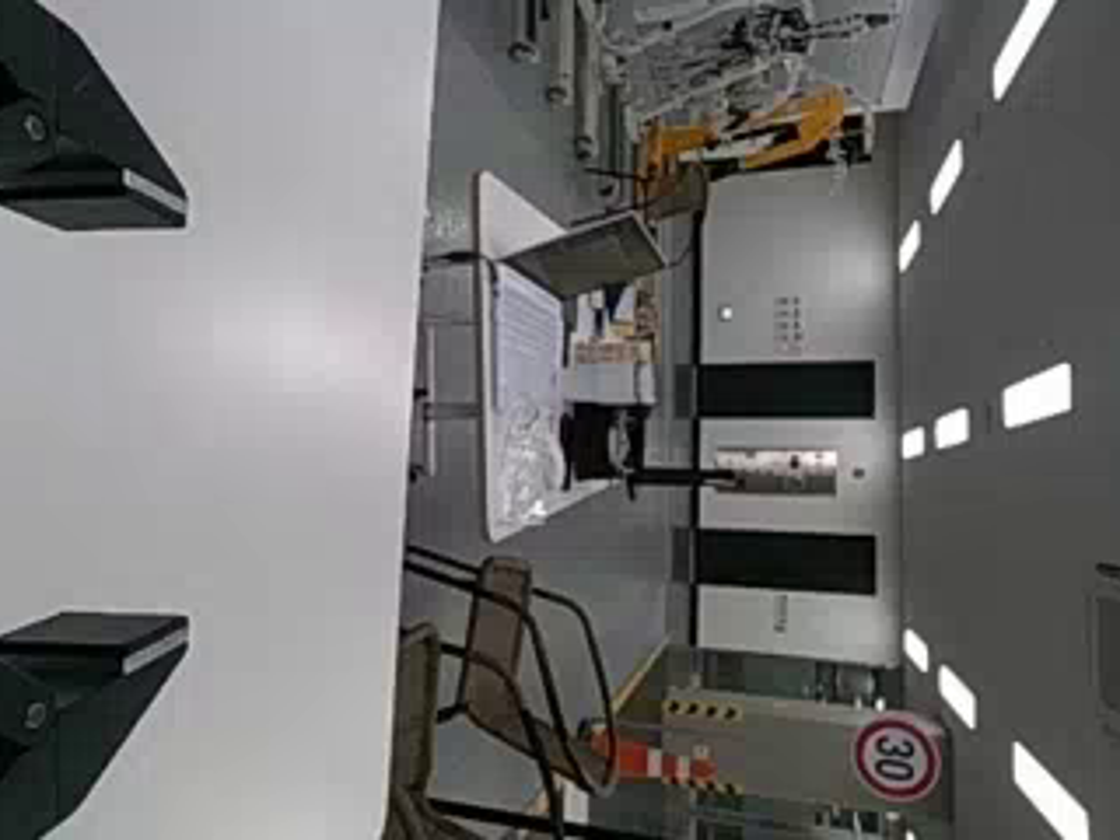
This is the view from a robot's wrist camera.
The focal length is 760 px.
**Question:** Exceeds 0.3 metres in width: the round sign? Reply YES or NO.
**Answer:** YES

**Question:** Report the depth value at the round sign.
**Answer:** About 4.22 metres

